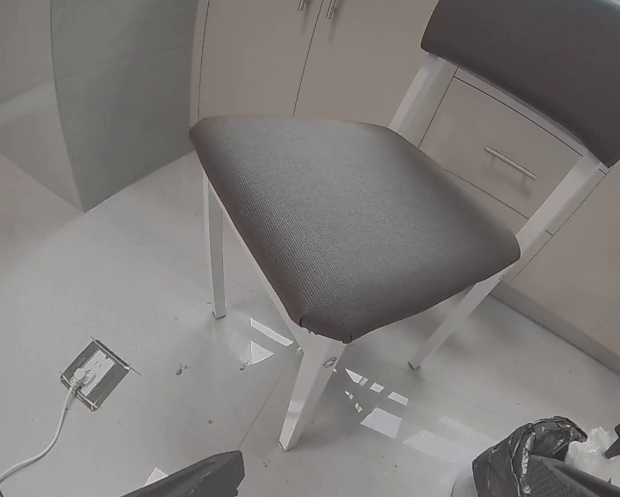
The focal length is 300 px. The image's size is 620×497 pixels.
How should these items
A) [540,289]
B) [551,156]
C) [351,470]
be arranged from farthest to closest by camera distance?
1. [540,289]
2. [551,156]
3. [351,470]

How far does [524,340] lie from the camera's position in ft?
2.703

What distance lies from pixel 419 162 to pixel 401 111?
167 millimetres

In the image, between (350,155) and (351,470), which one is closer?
(350,155)

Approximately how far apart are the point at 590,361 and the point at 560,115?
1.085 metres

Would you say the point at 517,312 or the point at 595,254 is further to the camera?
the point at 517,312

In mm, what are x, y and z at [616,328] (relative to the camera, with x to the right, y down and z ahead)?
(1023, 226, 668)

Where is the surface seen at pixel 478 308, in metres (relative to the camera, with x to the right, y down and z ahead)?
(0.556, 0.186, 0.893)

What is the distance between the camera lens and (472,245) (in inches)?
13.03

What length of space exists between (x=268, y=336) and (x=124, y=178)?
0.736m

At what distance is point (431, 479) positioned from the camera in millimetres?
483

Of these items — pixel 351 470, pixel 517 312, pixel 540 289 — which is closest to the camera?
pixel 351 470

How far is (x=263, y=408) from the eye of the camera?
566mm

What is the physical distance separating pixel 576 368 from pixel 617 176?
2.316 ft

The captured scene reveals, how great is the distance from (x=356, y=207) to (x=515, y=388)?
0.777 meters

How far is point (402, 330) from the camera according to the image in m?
0.778

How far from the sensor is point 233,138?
375 millimetres

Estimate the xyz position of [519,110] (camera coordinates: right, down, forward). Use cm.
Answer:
(47.1, -35.4, 59.7)

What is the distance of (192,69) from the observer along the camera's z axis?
0.972m

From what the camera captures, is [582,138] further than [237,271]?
No

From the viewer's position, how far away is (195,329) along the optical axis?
26.60 inches

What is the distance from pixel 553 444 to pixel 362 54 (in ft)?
3.183

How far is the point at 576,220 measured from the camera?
2.057 feet
